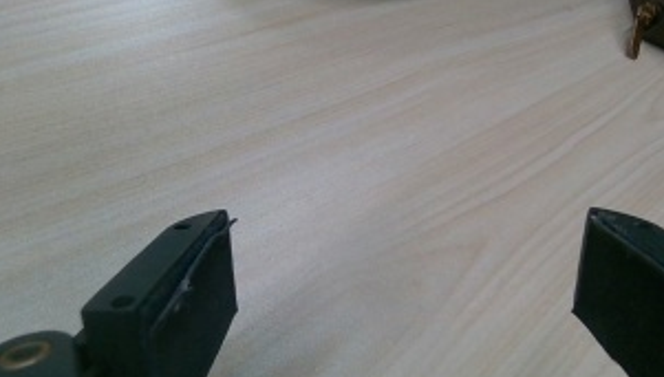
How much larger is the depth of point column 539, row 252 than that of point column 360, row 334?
0.03 metres
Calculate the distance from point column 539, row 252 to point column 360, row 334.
0.08 metres
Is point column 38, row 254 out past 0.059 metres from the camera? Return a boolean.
True
